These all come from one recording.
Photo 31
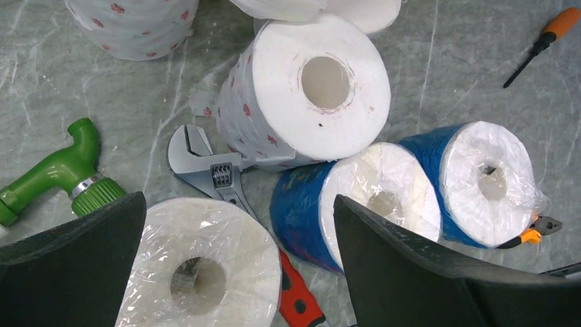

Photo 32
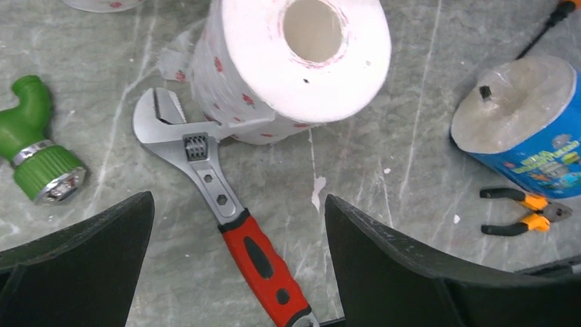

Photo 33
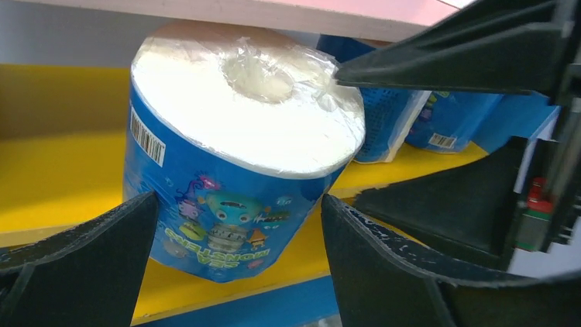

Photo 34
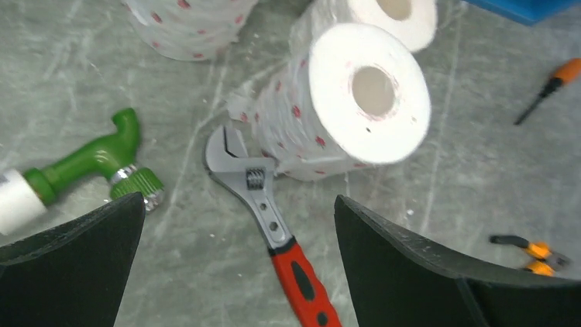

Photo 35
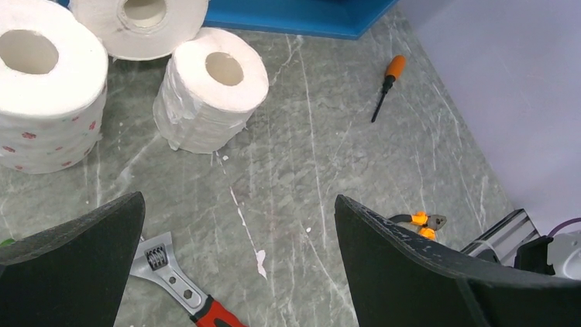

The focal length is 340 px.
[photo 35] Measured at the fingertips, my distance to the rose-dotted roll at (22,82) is 193 millimetres.
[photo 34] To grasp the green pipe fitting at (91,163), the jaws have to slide left.
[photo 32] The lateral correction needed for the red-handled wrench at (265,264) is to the right.
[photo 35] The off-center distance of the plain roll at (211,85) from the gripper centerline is 35 millimetres to the left.
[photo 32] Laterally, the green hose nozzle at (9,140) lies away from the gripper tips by 153 millimetres to the left.
